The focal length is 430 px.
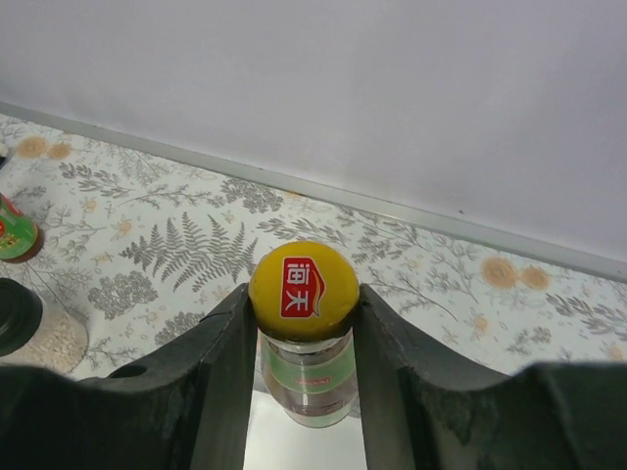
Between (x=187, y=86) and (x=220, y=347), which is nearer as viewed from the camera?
(x=220, y=347)

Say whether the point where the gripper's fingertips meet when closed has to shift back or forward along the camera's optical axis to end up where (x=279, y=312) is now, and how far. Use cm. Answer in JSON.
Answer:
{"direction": "back", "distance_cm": 2.9}

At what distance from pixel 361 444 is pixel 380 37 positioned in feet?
1.171

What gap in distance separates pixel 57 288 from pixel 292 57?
350 mm

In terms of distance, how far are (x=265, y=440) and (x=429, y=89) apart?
35.1 cm

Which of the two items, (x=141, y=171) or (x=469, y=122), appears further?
(x=141, y=171)

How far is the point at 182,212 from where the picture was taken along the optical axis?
1.669 feet

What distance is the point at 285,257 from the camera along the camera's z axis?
0.127 m

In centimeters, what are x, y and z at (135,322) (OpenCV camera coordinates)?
(-18.8, 9.3, 44.2)

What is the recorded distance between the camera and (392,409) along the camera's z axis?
74 mm

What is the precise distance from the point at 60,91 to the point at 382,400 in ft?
2.026

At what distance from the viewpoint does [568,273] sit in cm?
47.8

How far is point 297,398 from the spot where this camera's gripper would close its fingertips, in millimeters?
47

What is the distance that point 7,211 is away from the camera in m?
0.424

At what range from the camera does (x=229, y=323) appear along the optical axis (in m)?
0.102

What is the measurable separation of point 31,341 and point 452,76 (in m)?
0.417

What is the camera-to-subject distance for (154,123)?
0.545 meters

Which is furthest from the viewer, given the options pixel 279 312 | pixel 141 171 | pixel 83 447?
pixel 141 171

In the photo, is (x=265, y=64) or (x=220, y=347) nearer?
(x=220, y=347)

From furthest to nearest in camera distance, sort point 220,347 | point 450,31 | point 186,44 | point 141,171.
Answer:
1. point 141,171
2. point 186,44
3. point 450,31
4. point 220,347

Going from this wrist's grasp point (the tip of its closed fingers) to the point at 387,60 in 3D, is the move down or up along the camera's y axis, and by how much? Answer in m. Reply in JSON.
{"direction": "up", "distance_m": 0.170}

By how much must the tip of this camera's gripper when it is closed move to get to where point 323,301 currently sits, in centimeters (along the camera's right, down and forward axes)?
(0.6, -0.1, -2.9)

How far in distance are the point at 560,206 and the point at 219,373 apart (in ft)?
1.547

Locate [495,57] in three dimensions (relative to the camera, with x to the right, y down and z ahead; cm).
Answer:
(14.2, -13.9, 33.4)

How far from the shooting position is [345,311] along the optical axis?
0.121m

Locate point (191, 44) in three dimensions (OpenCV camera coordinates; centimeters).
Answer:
(-11.9, -18.6, 41.2)

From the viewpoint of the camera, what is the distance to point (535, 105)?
1.179 feet
